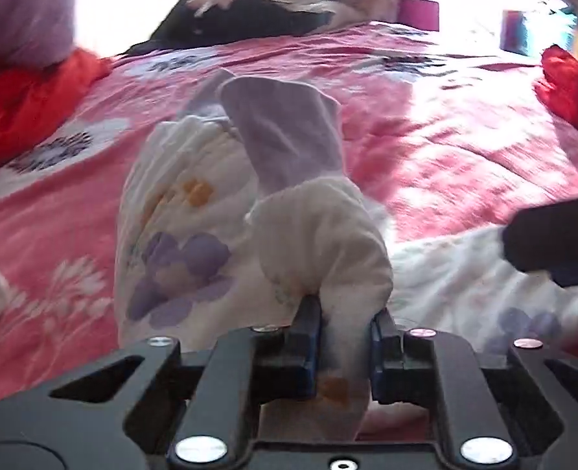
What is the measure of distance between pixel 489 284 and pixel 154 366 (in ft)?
0.78

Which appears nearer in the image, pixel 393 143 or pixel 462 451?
pixel 462 451

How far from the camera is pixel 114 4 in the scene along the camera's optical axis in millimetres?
3029

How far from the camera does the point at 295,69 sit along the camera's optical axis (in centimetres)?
77.9

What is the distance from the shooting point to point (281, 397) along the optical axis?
9.8 cm

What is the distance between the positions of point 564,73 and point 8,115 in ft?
2.38

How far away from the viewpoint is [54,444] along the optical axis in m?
0.06

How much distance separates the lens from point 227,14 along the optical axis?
104.2 centimetres

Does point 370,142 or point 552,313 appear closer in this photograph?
point 552,313

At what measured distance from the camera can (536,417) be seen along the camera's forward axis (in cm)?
7.1

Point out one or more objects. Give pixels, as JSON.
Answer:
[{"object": "white floral garment", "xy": [187, 233]}]

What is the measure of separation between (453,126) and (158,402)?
50.4 centimetres

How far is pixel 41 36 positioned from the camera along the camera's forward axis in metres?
0.59

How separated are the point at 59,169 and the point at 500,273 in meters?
0.46

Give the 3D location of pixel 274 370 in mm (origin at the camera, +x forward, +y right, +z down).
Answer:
(96, -3, 28)

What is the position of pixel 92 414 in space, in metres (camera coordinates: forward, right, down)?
(0.069, -0.032, 0.029)

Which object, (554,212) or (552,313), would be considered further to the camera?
(552,313)

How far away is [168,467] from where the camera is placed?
0.06 meters
